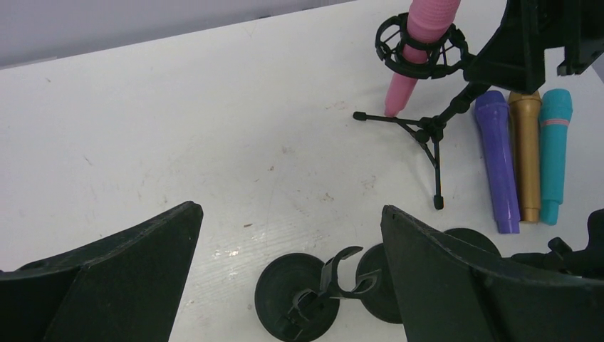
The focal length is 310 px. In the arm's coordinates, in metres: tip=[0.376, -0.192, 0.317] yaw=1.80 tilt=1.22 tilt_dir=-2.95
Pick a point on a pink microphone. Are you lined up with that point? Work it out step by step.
Pink microphone: at (431, 19)
Spot straight below the gripper: (275, 257)
Error right in the image ~ 0.139 m
Error up in the image ~ 0.212 m
Image right, in the arm's axes = (cos(yaw), sin(yaw)) = (cos(1.80), sin(1.80)) = (-0.227, 0.974)
Image up, in the arm's axes = (-sin(yaw), cos(yaw)) = (-0.974, -0.227)
Move = error right * image right + error up * image up = 0.139 * (-0.227, 0.974) + 0.212 * (-0.974, -0.227) = (-0.238, 0.087) m
New position = tip + move = (0.376, -0.192) + (-0.238, 0.087) = (0.138, -0.105) m
Distance to move = sqrt((-0.238)**2 + 0.087**2) = 0.253 m
Lined up (within 0.02 m)? 0.253 >= 0.02, so no
